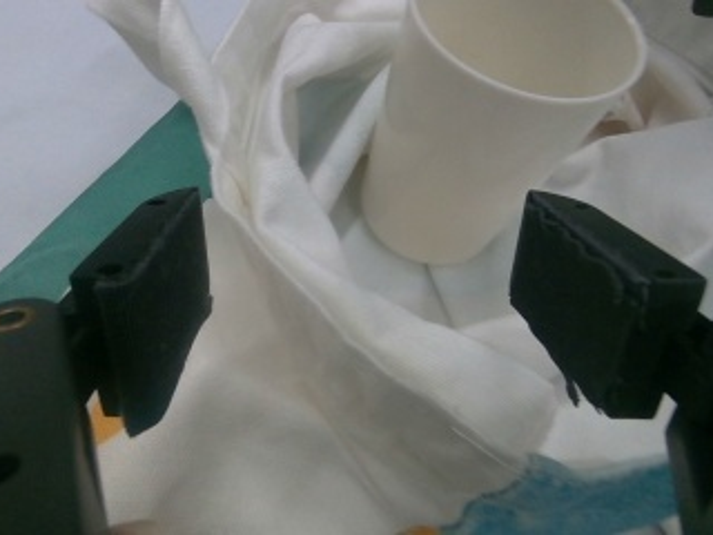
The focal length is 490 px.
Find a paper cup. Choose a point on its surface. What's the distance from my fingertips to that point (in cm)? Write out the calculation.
Where the fingertips would meet: at (351, 246), depth ≈ 10.8 cm
Paper cup: at (504, 123), depth ≈ 13.5 cm
Forward = object depth - fingertip depth = 13.5 - 10.8 = 2.7 cm
Right of the fingertips ≈ 4.4 cm
Down from the fingertips ≈ -3.6 cm
Total distance = sqrt(forward^2 + right^2 + down^2) = sqrt(2.7^2 + 4.4^2 + (-3.6)^2) = 6.3 cm
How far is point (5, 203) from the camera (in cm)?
20.3
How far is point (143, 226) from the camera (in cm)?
9.1
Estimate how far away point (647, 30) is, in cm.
26.2
